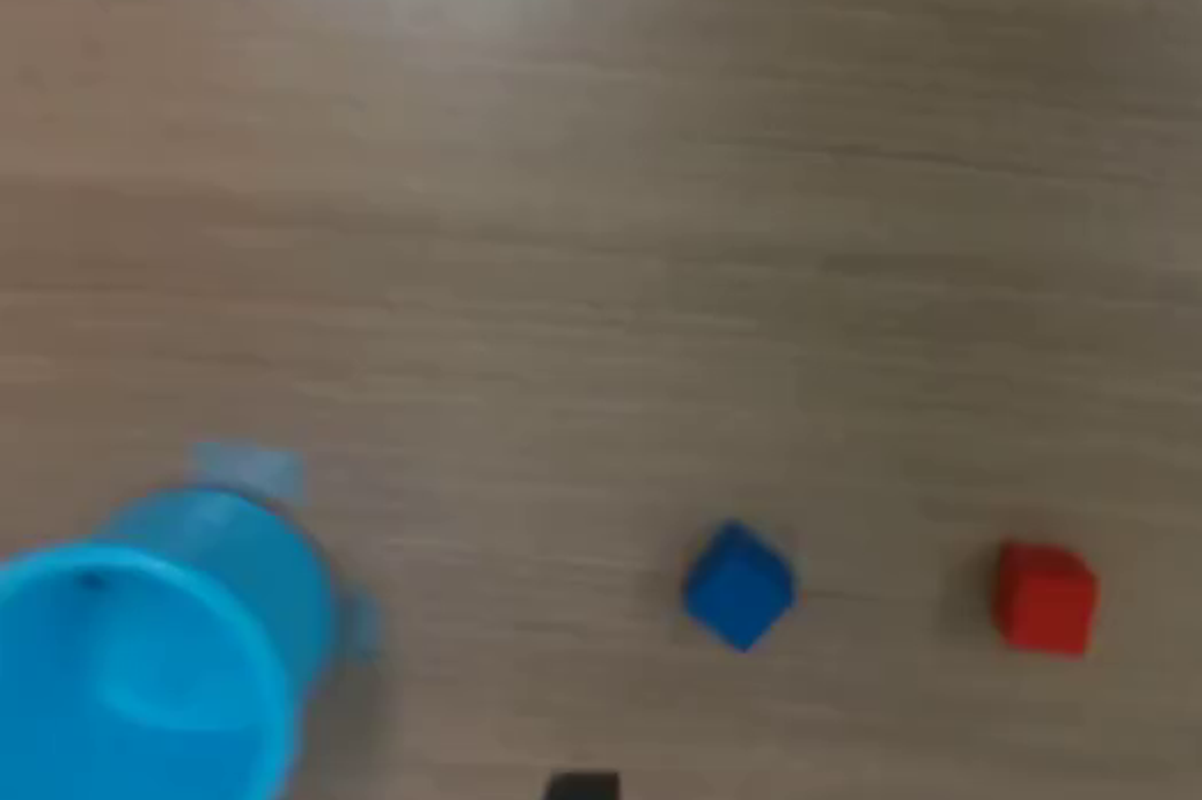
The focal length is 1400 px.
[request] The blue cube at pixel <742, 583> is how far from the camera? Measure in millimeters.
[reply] 426
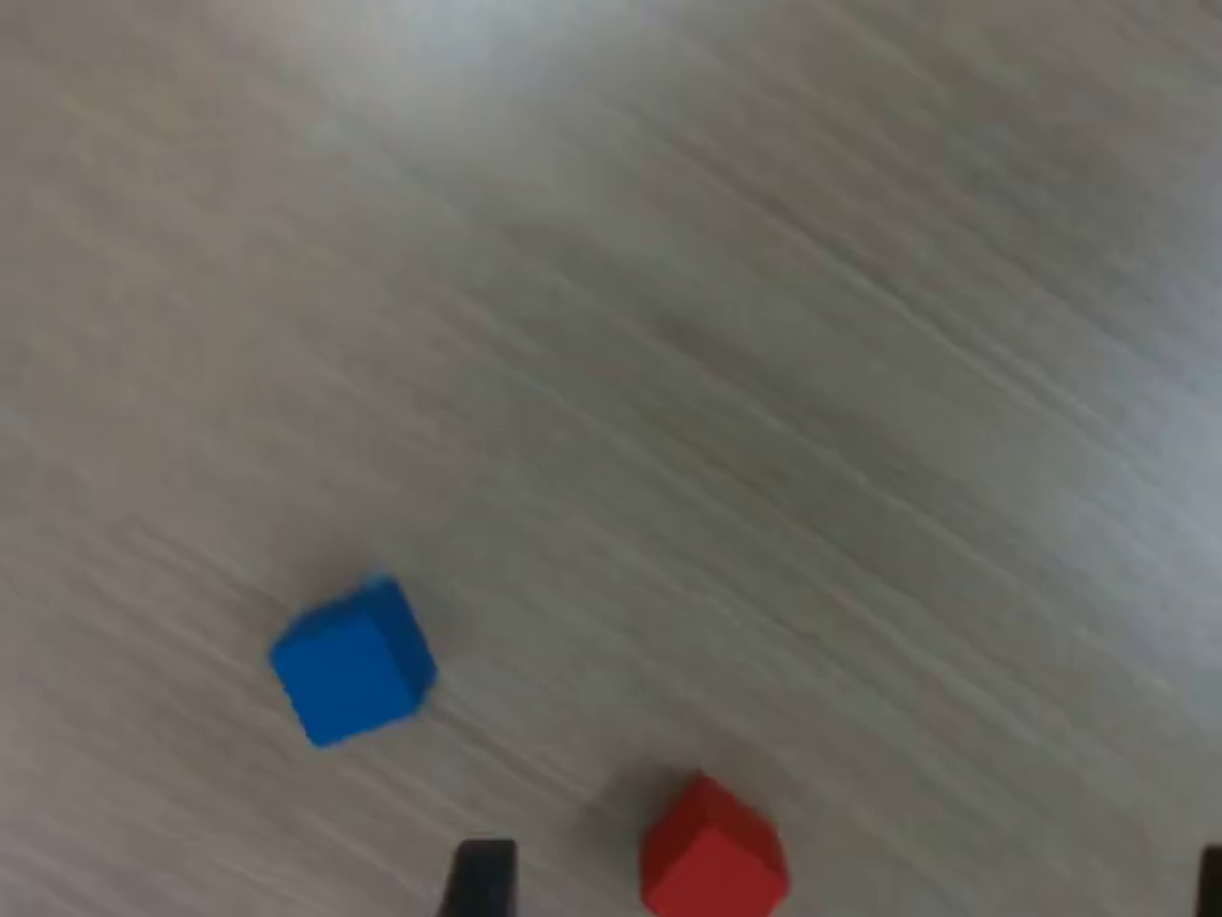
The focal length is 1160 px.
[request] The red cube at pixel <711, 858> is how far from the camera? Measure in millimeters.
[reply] 263
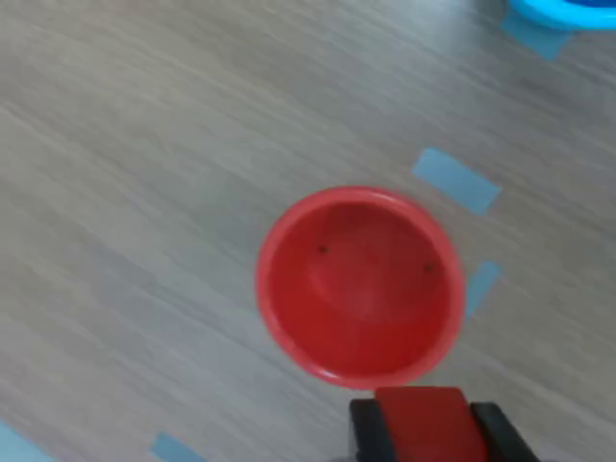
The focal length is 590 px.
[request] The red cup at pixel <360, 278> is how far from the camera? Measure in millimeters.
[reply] 336
